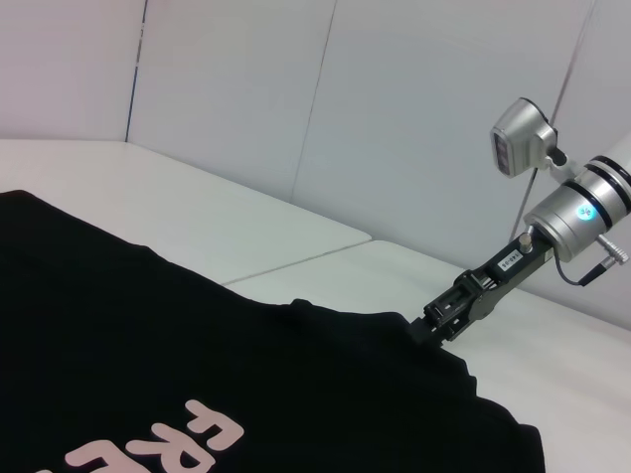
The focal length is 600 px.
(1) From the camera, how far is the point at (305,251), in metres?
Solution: 0.768
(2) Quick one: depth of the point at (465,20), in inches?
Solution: 32.2
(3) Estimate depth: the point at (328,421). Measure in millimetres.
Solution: 398
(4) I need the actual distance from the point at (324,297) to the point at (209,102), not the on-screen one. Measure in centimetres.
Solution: 52.5
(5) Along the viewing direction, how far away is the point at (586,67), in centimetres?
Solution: 75.9
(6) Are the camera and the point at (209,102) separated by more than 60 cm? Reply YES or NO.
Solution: YES
